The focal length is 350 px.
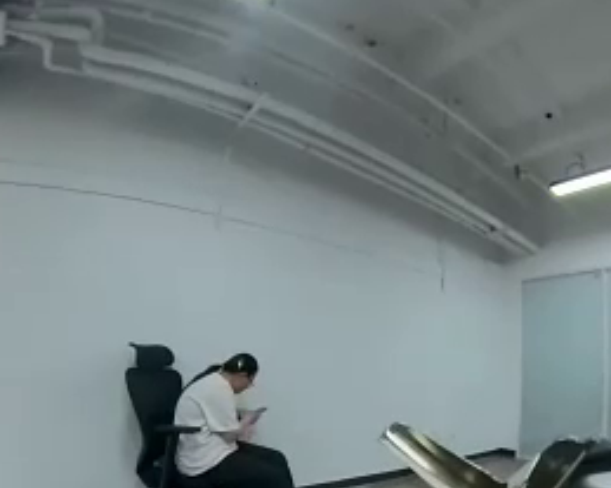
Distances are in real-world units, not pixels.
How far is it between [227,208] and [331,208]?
91.8 cm

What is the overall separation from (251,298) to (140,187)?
106.5 cm

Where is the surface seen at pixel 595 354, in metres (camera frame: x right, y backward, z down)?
(3.245, -3.079, 1.003)

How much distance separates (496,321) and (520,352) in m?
0.537

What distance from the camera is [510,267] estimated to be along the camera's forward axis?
4.492 meters

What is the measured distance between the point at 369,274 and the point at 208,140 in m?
1.697

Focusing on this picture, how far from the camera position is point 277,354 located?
8.381 feet

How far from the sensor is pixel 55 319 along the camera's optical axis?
194.5cm

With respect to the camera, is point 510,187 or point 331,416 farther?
point 510,187

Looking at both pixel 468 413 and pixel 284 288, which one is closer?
pixel 284 288

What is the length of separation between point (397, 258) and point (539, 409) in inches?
103.85

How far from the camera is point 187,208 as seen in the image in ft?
8.436

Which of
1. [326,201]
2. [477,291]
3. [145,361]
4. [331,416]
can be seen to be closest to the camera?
[145,361]

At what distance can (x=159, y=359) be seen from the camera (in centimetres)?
203.2

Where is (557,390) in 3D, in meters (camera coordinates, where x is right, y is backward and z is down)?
(3.005, -3.318, 1.542)

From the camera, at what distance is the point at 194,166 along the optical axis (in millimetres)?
2697

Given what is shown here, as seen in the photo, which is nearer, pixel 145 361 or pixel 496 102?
pixel 145 361

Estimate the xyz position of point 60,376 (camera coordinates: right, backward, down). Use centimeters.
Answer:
(-147.7, -185.3, 65.4)

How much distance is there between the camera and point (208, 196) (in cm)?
267.8

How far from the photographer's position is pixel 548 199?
13.978 ft

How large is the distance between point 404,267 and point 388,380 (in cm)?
113.1

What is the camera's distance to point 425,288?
353.1cm

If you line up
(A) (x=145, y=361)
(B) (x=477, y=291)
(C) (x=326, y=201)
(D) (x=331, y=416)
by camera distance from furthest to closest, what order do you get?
(B) (x=477, y=291) → (C) (x=326, y=201) → (D) (x=331, y=416) → (A) (x=145, y=361)
